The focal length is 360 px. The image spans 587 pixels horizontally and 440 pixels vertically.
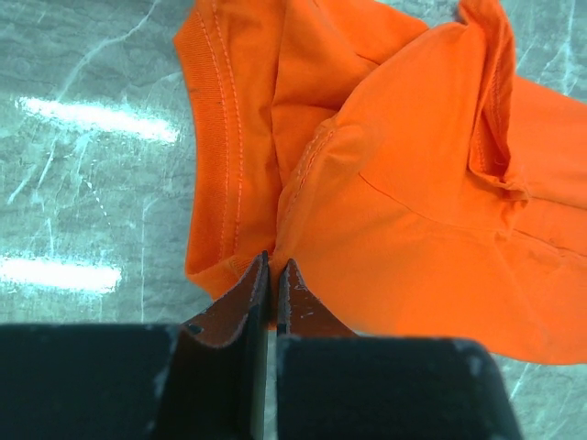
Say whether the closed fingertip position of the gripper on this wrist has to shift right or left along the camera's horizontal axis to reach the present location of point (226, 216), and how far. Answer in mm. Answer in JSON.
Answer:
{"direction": "left", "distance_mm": 32}

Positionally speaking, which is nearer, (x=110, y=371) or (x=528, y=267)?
(x=110, y=371)

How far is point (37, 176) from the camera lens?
0.188 meters

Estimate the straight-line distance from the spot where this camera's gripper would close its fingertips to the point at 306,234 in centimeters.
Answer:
6.8

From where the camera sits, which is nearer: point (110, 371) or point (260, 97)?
point (110, 371)

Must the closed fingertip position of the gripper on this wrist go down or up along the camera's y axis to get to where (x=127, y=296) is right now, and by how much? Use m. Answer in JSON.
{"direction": "down", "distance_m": 0.026}

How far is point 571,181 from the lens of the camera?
0.293 m

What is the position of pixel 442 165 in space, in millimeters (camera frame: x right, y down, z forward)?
(105, -40, 250)

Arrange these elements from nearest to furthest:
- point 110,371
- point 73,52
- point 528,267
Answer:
1. point 110,371
2. point 73,52
3. point 528,267

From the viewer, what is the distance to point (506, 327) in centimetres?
29.2

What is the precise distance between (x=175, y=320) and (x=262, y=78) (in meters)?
0.155

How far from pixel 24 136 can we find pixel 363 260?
20.5 cm

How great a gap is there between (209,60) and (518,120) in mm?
234

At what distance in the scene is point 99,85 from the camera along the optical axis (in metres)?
0.192

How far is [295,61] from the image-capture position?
0.201m

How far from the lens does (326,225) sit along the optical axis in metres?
0.220

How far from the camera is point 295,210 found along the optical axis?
0.613ft

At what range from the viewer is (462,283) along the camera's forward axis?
27.1 cm

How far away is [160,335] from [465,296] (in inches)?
11.19

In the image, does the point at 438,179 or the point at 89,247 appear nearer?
the point at 89,247

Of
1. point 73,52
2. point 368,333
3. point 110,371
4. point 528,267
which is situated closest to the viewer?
point 110,371

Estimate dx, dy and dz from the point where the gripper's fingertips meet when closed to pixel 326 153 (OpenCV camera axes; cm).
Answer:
(2.5, -5.5, 4.4)

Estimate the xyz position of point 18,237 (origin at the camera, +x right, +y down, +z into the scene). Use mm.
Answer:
(-146, 8, 189)

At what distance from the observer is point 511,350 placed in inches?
11.75

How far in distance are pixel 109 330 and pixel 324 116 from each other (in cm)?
20.1

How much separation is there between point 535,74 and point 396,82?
6.17 inches

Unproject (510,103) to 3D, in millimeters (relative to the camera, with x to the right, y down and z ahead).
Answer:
(156, -85, 253)
